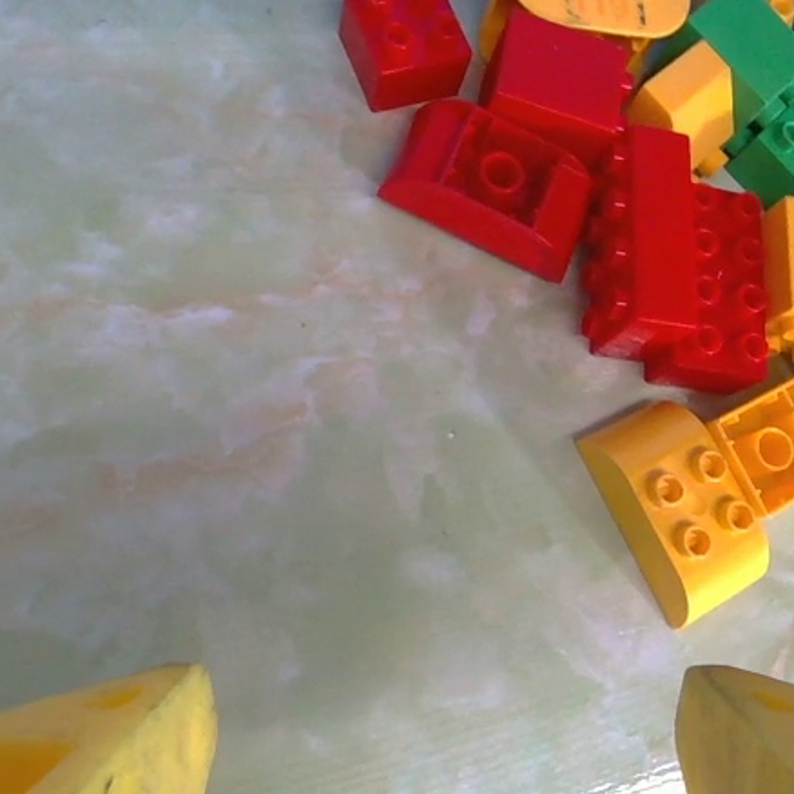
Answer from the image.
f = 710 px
Of the two objects the yellow brick @ (660, 472) and the red plastic brick @ (406, 46), the closer one to the fingertips is the yellow brick.
from the camera's view, the red plastic brick @ (406, 46) is, relative to the red lego @ (559, 80), on the left.
The vertical direction in the picture that takes the yellow brick @ (660, 472) to the red lego @ (559, 80) is up.
